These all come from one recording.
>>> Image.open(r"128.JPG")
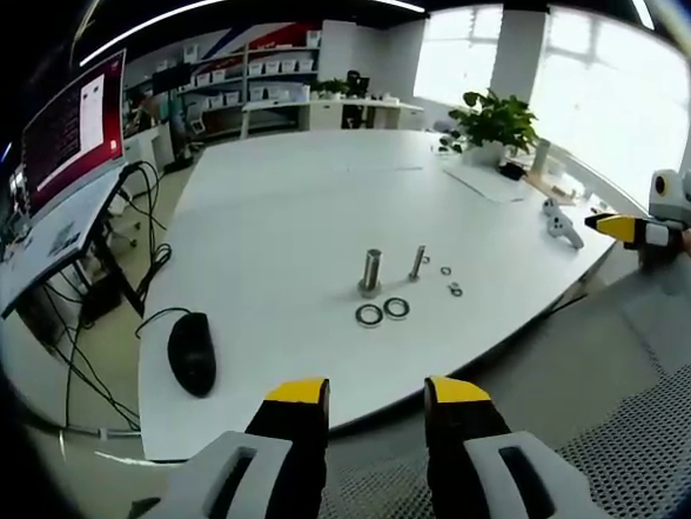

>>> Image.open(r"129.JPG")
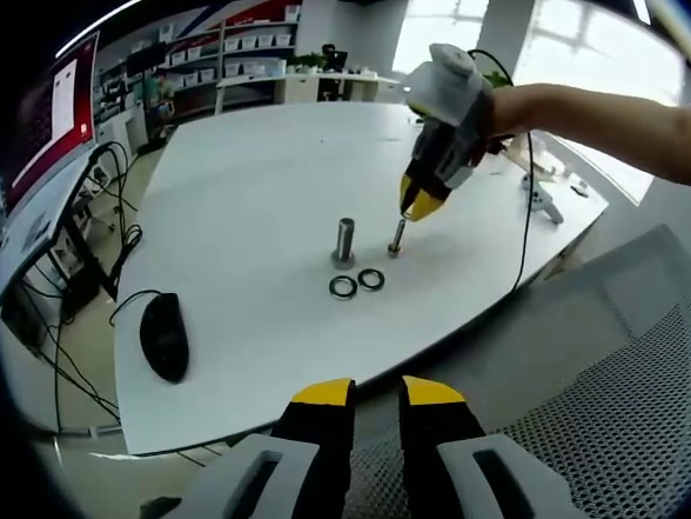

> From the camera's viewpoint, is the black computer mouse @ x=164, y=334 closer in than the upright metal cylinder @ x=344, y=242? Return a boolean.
True
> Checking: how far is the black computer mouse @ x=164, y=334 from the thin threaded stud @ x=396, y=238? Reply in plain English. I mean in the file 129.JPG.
They're about 323 millimetres apart.
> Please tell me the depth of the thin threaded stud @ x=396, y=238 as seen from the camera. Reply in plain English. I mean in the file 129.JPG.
About 344 millimetres.
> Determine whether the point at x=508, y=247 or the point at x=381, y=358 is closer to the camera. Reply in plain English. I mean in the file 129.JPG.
That would be the point at x=381, y=358.
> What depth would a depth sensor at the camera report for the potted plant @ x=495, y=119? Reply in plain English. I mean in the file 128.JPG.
About 739 millimetres.
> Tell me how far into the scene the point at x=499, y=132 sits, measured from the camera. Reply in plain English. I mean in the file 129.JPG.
Maybe 199 millimetres.
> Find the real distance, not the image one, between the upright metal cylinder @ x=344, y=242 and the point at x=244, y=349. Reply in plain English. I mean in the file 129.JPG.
Close to 173 millimetres.
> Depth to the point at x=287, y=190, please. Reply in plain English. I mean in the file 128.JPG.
Estimated at 575 millimetres.
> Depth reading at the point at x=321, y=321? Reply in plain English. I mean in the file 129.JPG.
Looks like 277 millimetres.
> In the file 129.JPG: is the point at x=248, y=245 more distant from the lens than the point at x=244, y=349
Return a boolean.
True
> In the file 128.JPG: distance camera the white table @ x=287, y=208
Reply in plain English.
Somewhere near 511 millimetres.
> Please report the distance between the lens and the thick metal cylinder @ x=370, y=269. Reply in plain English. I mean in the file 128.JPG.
Maybe 312 millimetres.
